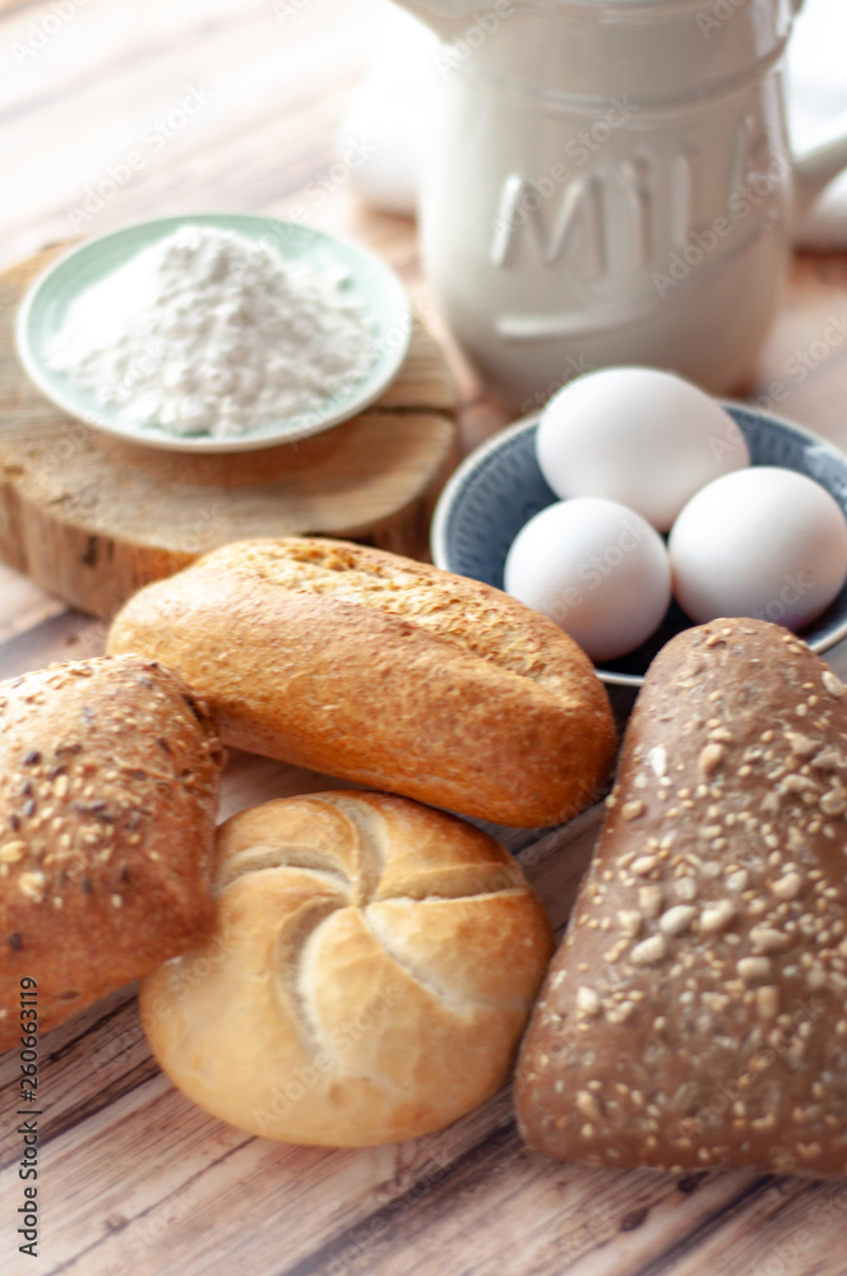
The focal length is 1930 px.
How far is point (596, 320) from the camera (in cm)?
55.6
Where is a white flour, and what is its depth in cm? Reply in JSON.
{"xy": [214, 336], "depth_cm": 53.7}
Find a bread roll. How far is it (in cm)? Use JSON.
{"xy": [384, 676], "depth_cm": 45.2}
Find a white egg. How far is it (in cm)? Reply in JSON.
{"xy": [635, 442], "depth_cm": 50.9}
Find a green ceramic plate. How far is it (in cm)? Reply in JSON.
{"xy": [258, 229], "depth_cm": 60.2}
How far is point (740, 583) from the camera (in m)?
0.492
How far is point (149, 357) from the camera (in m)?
0.540
